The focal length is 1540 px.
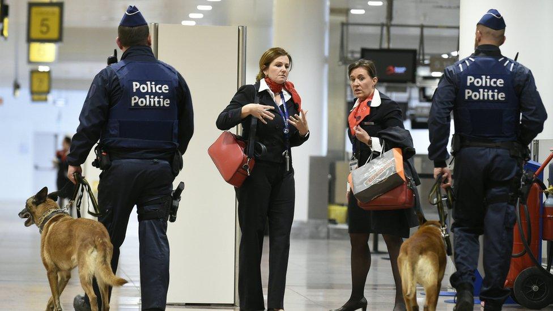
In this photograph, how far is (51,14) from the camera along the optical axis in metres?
26.7

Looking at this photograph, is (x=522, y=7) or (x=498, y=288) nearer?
(x=498, y=288)

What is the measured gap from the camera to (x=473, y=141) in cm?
886

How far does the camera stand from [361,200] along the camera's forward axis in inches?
372

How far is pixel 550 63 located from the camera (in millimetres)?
13581

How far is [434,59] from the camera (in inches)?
1284

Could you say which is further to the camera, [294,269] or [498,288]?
[294,269]

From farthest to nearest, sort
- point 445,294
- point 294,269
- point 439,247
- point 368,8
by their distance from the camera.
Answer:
point 368,8, point 294,269, point 445,294, point 439,247

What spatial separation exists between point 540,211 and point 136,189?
434cm

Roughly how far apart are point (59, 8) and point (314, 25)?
174 inches

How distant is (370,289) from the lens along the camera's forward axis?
1387cm

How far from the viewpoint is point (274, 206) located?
31.3 ft

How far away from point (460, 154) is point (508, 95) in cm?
44

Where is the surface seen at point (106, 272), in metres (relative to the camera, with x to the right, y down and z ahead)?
(-0.89, 0.61, 8.01)

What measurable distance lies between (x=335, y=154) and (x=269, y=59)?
62.5ft

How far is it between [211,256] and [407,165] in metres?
1.99

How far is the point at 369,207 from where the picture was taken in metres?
9.53

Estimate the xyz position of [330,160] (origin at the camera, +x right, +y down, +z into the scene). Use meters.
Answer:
(0.93, 0.09, 26.53)

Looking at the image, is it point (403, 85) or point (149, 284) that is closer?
point (149, 284)

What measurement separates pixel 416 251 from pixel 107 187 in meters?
1.72

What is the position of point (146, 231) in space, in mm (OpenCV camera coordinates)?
(-722, 421, 8537)

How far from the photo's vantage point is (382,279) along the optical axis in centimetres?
1552

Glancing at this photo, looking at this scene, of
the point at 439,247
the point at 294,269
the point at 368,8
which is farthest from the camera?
the point at 368,8
